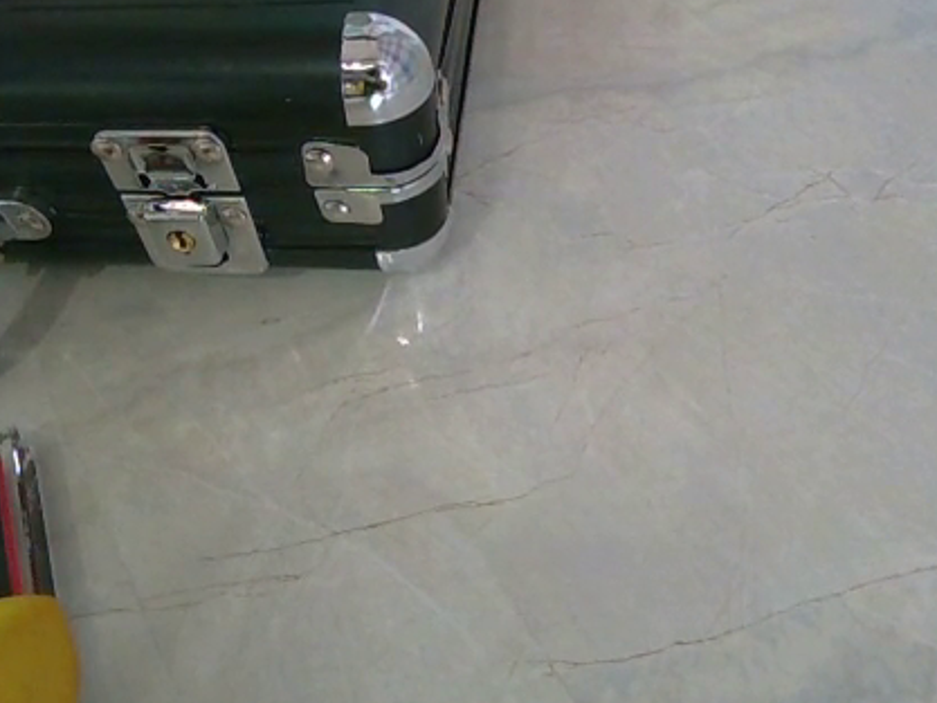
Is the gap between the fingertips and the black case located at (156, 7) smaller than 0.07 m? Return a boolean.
False
